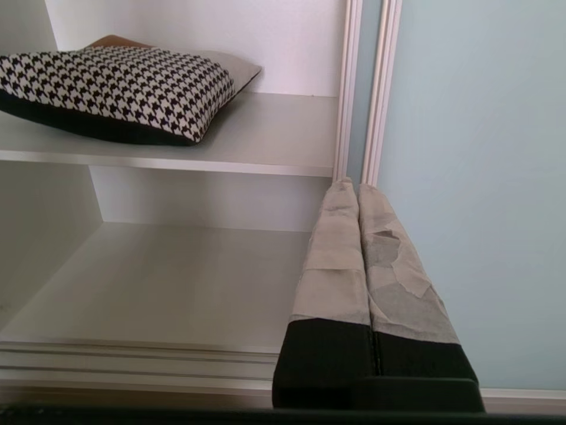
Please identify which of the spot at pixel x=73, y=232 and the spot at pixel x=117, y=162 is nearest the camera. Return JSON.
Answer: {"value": "spot at pixel x=117, y=162"}
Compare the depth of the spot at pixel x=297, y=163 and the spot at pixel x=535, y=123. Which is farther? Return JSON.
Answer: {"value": "spot at pixel x=297, y=163"}
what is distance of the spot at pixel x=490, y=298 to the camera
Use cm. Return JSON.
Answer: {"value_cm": 61.1}
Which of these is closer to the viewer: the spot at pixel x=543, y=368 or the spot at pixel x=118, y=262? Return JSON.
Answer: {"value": "spot at pixel x=543, y=368"}
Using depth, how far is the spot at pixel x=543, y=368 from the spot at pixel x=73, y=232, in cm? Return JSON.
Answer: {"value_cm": 116.8}
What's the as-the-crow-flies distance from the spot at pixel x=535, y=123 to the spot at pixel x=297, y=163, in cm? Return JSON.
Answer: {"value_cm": 34.4}
